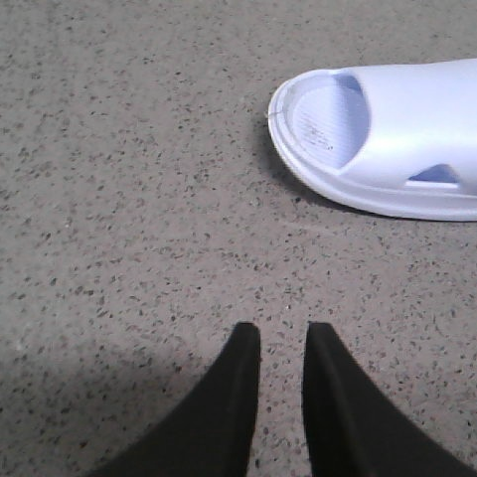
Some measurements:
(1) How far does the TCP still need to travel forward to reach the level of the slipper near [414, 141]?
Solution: 151 millimeters along the approach axis.
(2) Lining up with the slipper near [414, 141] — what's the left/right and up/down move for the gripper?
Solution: Jog 69 millimeters right and 21 millimeters up.
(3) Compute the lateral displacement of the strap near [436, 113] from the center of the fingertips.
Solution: Roughly 82 millimeters right.
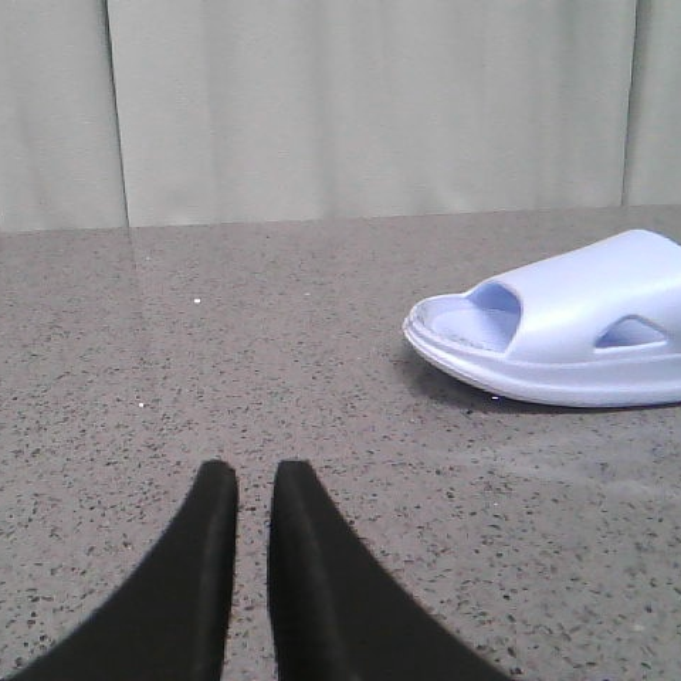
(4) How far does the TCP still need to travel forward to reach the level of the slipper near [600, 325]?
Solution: 181 millimeters along the approach axis.
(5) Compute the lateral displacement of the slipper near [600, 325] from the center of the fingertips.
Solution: Roughly 150 millimeters right.
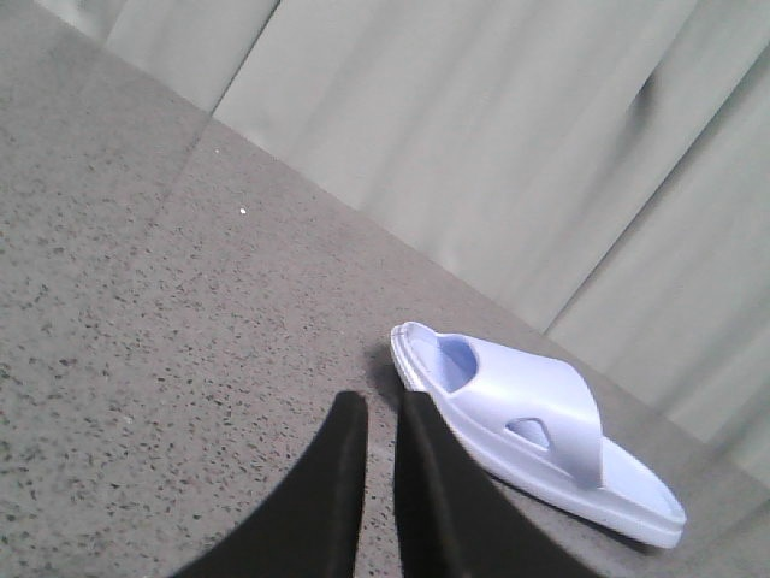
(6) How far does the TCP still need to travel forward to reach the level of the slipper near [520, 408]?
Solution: 186 millimeters along the approach axis.
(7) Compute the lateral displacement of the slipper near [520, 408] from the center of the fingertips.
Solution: Roughly 78 millimeters right.
